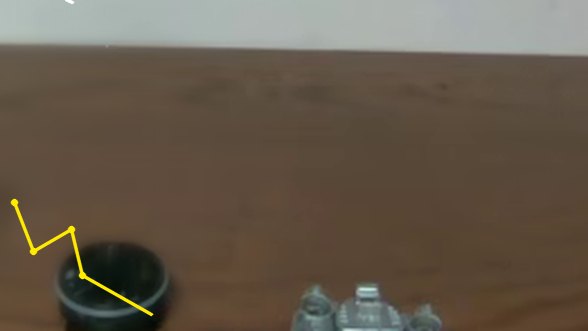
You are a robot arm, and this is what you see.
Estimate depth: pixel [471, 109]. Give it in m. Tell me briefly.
Close to 0.564 metres.
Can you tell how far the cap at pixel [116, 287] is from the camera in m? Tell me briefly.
Maybe 0.331 metres.
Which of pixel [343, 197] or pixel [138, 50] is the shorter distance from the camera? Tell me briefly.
Pixel [343, 197].
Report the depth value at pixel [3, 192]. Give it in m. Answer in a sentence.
Pixel [3, 192] sits about 0.412 metres away.
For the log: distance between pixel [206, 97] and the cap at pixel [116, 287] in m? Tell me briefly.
Roughly 0.234 metres in a straight line.
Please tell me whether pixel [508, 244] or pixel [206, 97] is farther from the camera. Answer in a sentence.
Pixel [206, 97] is more distant.
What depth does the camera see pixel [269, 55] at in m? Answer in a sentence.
It's roughly 0.615 metres from the lens.
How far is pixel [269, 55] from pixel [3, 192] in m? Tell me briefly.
Roughly 0.274 metres in a straight line.
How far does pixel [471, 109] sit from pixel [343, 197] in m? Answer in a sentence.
I get 0.167 metres.
